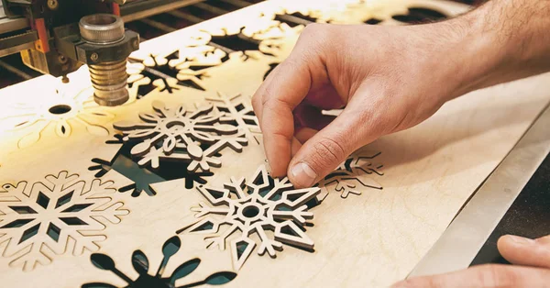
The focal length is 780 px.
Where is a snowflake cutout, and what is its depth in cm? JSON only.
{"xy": [256, 216], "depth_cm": 56.5}
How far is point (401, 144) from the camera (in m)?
0.651
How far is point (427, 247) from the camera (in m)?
0.546
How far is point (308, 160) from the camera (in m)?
0.580
